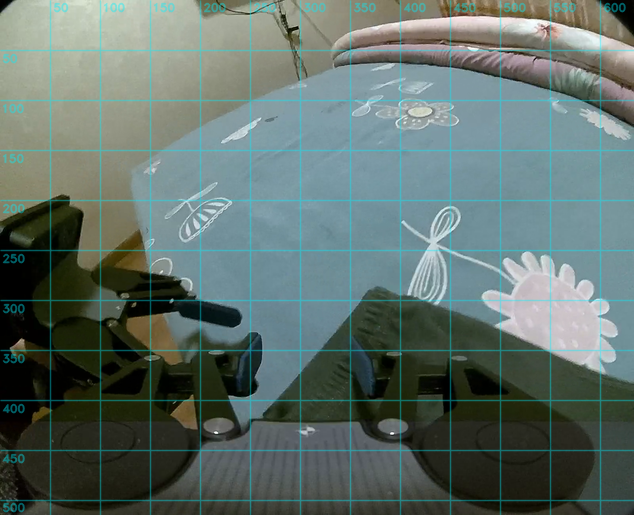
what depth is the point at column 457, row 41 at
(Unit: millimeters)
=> Approximately 645 mm
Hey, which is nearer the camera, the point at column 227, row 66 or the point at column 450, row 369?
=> The point at column 450, row 369
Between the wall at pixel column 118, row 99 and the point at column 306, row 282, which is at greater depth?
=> The wall at pixel column 118, row 99
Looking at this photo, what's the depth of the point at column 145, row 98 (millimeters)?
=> Approximately 1122 mm
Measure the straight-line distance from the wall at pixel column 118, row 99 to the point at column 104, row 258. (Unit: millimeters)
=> Approximately 858 mm
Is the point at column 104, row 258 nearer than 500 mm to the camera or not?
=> No
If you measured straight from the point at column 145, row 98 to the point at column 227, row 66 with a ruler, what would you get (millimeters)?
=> Approximately 471 mm
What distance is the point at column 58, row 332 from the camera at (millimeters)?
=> Approximately 130 mm
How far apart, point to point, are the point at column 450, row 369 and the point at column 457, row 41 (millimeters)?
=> Approximately 1066 mm
